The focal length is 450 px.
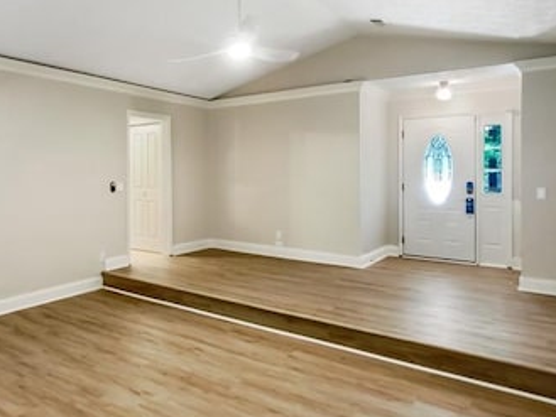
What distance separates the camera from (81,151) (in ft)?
16.9

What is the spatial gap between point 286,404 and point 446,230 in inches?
190

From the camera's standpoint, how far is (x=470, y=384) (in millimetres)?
3674

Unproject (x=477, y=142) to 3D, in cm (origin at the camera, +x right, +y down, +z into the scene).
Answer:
(266, -96, 703)

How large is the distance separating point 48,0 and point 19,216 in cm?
233

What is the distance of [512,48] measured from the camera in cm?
540

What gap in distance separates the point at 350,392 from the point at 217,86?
475 centimetres

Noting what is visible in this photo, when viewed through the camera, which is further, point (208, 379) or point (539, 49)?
point (539, 49)

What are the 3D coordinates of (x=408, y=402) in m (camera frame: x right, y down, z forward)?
(0.79, 1.25, 3.31)

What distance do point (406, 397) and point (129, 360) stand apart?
79.8 inches

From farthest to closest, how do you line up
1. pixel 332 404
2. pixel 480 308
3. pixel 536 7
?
pixel 480 308 > pixel 536 7 > pixel 332 404

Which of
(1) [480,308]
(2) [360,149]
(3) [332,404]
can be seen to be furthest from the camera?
(2) [360,149]

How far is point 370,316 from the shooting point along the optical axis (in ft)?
14.4

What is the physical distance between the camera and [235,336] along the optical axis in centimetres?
425

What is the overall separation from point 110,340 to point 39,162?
219cm

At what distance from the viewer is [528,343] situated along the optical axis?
398cm

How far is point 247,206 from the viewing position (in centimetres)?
716

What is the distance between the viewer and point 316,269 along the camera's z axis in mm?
6254

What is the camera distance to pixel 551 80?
5357 mm

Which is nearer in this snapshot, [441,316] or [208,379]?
[208,379]

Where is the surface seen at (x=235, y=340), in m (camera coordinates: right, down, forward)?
(-0.43, 1.17, 4.16)

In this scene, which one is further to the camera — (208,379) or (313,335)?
(313,335)

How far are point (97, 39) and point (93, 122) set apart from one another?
4.14 ft
